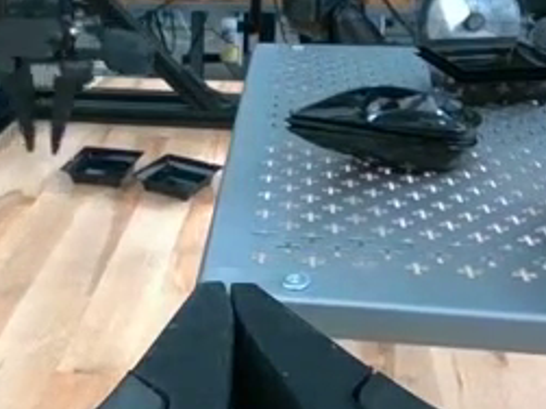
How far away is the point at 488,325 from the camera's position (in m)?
0.20

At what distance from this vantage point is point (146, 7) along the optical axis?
1.67 m

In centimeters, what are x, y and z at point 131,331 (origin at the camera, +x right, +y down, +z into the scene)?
(-8.9, 8.0, 43.5)

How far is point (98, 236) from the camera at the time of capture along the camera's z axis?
546 mm

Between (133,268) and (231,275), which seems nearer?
(231,275)

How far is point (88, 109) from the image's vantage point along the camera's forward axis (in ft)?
2.55

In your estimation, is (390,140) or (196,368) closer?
(196,368)

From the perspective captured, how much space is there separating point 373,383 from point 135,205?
53.6cm

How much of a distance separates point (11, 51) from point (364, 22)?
13.79 inches

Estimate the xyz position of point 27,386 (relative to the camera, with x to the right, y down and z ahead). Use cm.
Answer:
(-13.8, 10.2, 38.3)

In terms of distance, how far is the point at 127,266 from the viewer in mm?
507

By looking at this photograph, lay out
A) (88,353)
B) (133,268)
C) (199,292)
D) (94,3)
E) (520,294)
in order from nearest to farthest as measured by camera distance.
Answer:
(199,292) → (520,294) → (88,353) → (133,268) → (94,3)

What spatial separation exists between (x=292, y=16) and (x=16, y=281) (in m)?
0.41

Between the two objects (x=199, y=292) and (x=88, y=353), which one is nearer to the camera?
(x=199, y=292)

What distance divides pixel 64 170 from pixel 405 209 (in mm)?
467

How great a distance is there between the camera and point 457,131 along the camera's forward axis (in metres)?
0.28

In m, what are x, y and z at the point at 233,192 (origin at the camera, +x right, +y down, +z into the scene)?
(-0.015, -0.004, 0.262)

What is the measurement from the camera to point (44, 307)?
1.484ft

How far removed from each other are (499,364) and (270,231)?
24.3cm

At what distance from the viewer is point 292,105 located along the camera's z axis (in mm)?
351

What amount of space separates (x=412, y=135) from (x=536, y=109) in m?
0.11

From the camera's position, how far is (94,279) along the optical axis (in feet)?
1.59

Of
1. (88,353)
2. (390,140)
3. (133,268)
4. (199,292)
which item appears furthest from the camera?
(133,268)
